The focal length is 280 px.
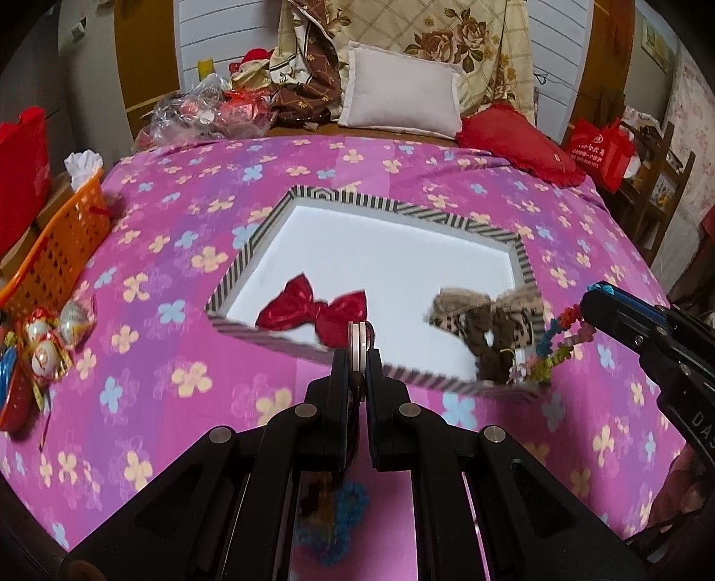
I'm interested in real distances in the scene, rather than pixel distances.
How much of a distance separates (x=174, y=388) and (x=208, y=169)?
46.4cm

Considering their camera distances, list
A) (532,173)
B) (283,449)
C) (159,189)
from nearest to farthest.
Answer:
(283,449), (159,189), (532,173)

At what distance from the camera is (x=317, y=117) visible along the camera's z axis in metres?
0.727

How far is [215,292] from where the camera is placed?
24.0 cm

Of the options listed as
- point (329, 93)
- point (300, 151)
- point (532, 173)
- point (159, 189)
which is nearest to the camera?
point (159, 189)

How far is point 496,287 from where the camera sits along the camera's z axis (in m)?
0.314

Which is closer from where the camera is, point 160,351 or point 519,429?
point 519,429

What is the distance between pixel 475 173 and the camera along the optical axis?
52.2 cm

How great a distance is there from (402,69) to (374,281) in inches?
34.12

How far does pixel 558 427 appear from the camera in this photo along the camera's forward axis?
0.202 m

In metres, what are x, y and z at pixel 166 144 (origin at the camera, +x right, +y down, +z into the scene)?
(-0.527, -0.417, 0.561)

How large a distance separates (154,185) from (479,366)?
65.2 centimetres

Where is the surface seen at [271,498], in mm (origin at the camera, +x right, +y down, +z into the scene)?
(-18, 45, 46)

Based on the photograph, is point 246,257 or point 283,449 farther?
point 246,257

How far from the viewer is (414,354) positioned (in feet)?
0.831

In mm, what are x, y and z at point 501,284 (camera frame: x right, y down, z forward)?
(190, -10, 318)

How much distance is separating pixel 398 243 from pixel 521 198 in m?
0.357

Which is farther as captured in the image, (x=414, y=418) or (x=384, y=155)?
(x=384, y=155)

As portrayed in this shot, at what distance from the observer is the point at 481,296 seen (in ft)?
0.845

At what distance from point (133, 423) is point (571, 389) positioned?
467mm

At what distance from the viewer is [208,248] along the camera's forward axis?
0.315 metres

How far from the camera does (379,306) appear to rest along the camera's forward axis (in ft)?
0.937

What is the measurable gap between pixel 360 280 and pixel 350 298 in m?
0.046
